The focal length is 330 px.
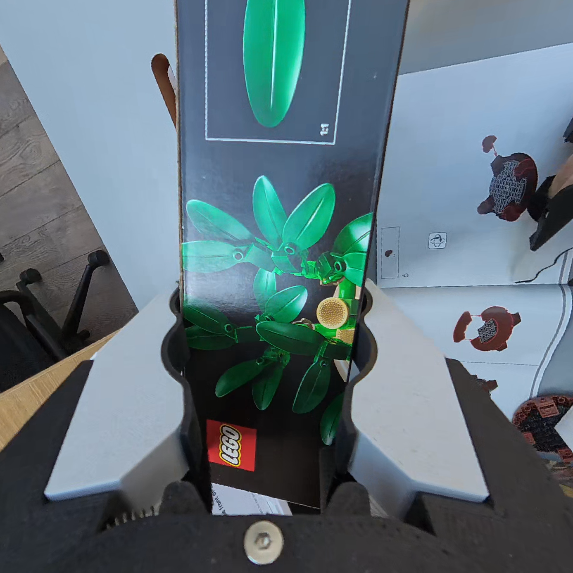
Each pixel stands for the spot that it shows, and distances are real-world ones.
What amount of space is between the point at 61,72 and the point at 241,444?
442 millimetres

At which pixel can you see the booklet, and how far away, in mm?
[457, 154], 320 mm

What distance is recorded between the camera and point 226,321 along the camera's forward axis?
0.109 metres

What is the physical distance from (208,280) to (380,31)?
78mm

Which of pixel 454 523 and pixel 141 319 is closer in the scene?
pixel 454 523

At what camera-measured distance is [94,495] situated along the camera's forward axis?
0.056m

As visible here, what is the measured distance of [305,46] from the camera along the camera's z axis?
0.087 meters

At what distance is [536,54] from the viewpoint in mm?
288

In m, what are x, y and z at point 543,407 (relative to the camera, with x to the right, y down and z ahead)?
(0.275, 0.133, 0.362)

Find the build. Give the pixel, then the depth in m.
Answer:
(538,424), 0.371 m

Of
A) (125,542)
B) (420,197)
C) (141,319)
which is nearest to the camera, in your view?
(125,542)

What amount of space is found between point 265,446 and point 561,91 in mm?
358

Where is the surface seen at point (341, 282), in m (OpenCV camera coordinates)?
(0.016, 0.000, 0.100)

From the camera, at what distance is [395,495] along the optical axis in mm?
62

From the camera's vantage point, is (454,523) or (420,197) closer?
(454,523)

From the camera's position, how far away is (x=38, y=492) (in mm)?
56

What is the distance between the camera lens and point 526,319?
0.351 meters

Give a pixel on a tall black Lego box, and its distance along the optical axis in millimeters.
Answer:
(281, 171), 95 millimeters

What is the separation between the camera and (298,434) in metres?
0.116

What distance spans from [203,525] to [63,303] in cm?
172.0
